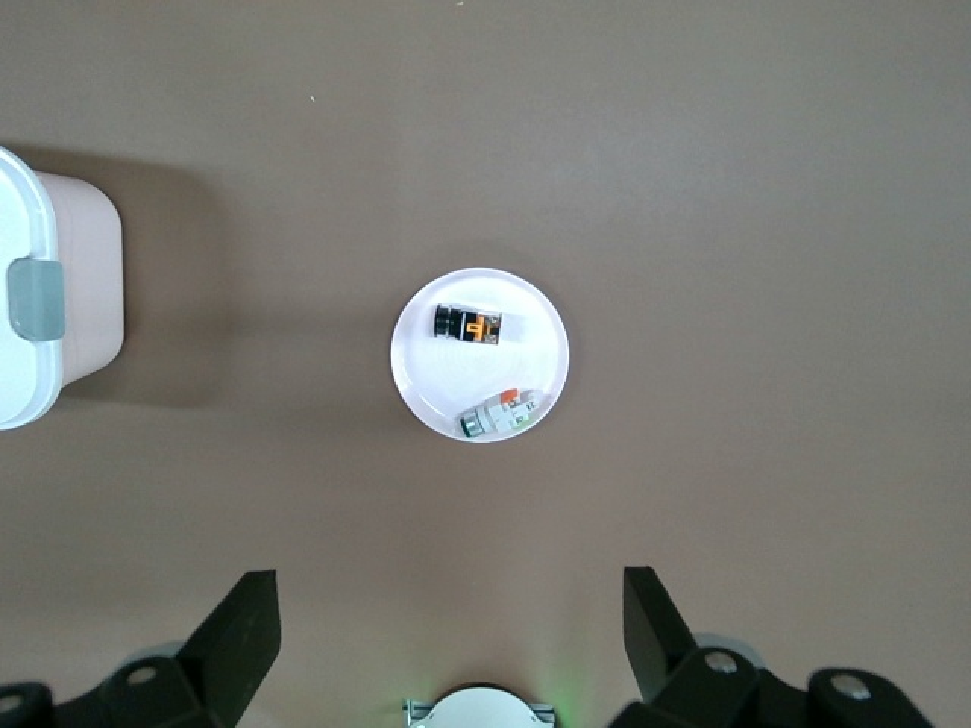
Input: The white lidded box at pixel column 31, row 304 is where the small white plate at pixel column 417, row 373 has to end up. Which way does it move, left or right?
Output: Left.
Input: To get to the white lidded box at pixel column 31, row 304 in this view, which way must the orange switch slide, left or right?
Output: Left.
Input: Does the small white plate at pixel column 417, row 373 measure less than 37 centimeters in width? Write 1 for yes and 0 for no.
Output: 1
